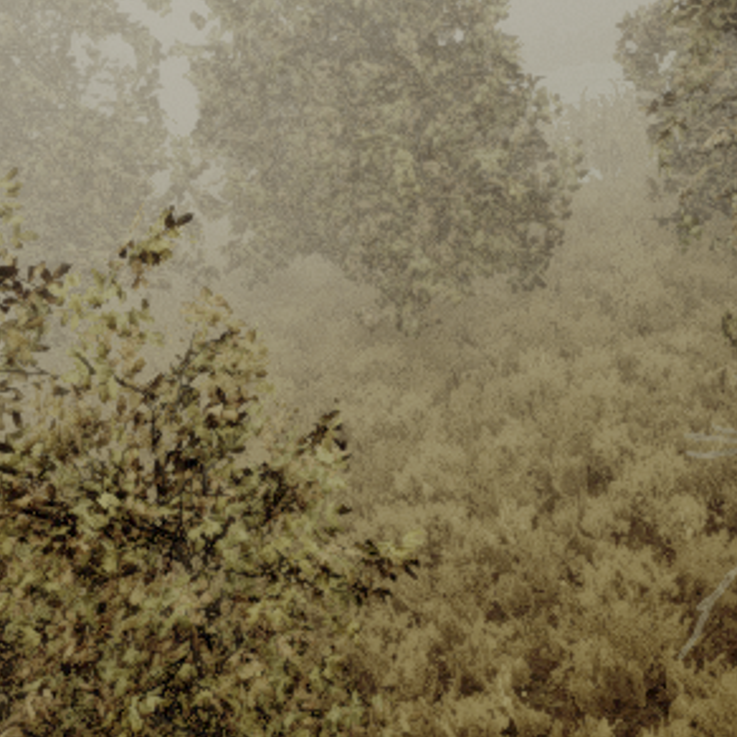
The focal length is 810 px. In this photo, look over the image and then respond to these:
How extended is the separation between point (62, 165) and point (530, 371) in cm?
745

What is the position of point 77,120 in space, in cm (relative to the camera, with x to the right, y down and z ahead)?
(-445, -383, 1192)

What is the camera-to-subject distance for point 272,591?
11.3 feet

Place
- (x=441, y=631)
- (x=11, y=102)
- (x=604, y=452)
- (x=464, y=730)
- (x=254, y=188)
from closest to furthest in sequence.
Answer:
(x=464, y=730), (x=441, y=631), (x=604, y=452), (x=254, y=188), (x=11, y=102)

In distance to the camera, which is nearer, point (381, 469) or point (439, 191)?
point (381, 469)

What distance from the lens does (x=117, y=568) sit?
302 cm

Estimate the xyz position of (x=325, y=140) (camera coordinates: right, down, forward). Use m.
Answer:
(-0.53, -2.77, 9.46)

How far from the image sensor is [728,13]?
5.62 metres

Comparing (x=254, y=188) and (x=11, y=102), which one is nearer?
(x=254, y=188)

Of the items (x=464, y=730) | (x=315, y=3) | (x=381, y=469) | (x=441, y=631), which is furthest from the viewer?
(x=315, y=3)

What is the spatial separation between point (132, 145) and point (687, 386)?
29.0 ft

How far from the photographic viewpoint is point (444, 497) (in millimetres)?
7260

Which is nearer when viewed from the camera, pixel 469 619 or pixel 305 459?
pixel 305 459

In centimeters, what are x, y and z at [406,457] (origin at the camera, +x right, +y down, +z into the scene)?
(34, 78, 767)

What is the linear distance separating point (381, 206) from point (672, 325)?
3847mm

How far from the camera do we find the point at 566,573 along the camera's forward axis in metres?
6.12

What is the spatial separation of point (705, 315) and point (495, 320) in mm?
2461

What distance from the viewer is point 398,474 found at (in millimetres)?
7447

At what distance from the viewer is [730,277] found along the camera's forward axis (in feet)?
34.3

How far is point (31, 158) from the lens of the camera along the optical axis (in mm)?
11329

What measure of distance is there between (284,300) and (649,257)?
19.1 feet

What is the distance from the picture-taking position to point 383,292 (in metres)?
9.79
